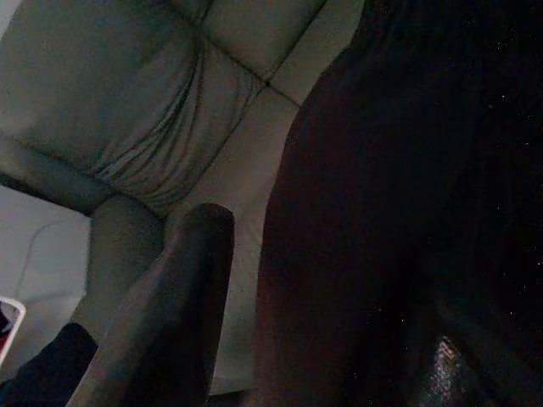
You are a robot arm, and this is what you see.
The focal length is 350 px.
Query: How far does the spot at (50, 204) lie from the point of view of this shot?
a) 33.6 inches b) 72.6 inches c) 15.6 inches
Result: a
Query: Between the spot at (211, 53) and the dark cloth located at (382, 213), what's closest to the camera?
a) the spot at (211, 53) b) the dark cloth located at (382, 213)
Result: b
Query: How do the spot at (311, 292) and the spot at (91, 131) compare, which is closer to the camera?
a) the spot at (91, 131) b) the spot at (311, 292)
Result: b
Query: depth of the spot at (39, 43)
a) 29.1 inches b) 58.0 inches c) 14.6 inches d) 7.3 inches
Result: a
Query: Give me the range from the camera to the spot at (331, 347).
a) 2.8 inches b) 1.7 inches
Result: a
